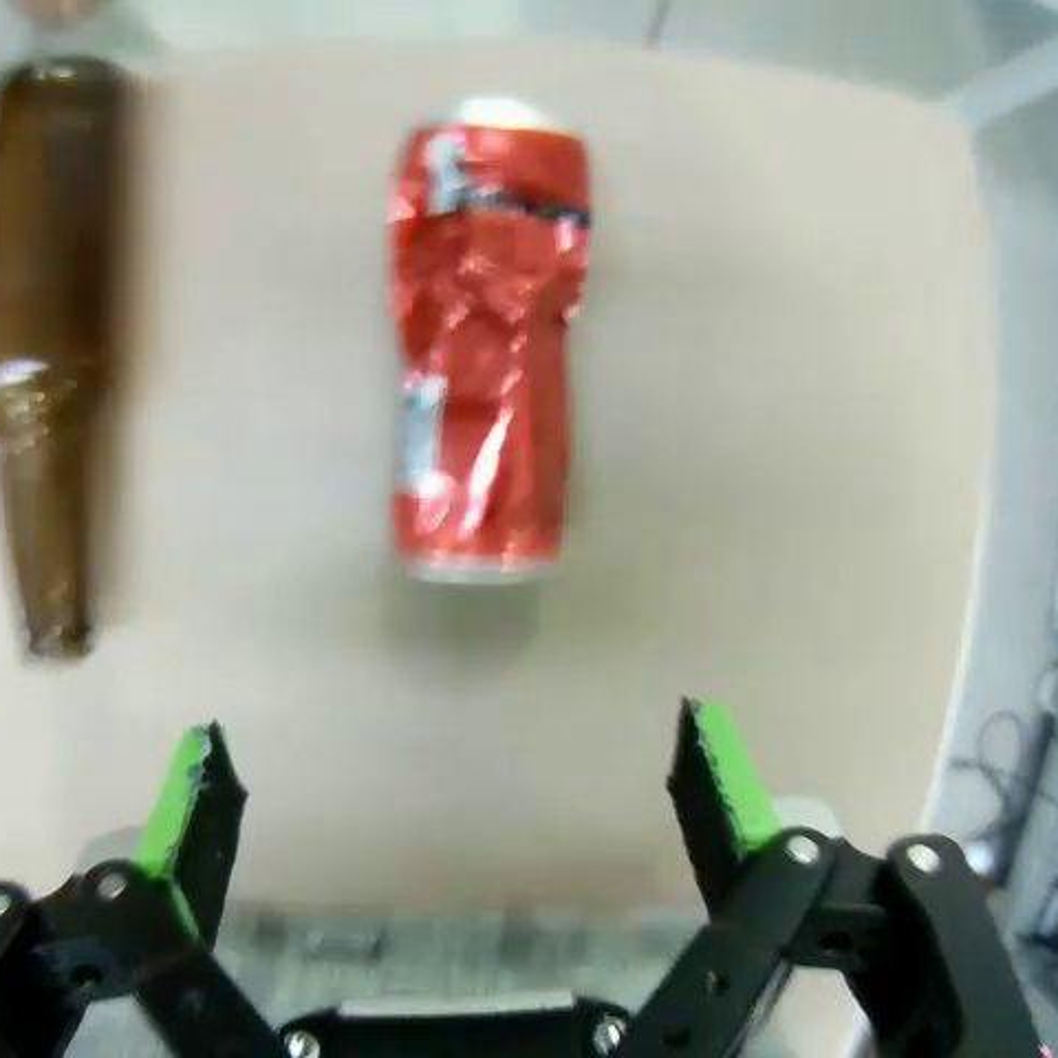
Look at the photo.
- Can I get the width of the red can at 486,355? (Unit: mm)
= 48
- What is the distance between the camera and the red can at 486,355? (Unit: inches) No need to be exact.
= 8
